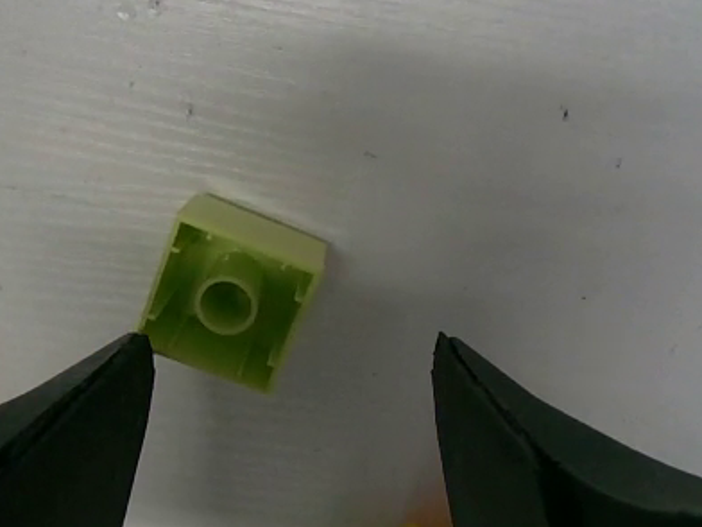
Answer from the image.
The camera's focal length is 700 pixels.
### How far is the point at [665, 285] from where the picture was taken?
16.8cm

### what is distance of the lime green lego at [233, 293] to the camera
14.9cm

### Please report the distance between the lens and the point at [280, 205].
16.2cm

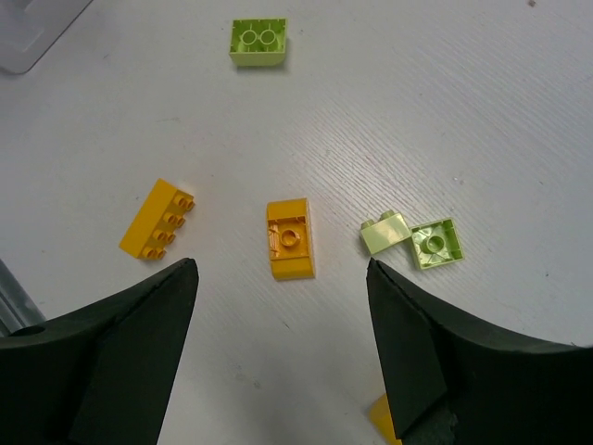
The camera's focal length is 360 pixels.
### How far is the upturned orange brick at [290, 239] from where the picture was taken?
28.3cm

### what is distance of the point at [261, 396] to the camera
28.7cm

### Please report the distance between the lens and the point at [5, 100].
35.6cm

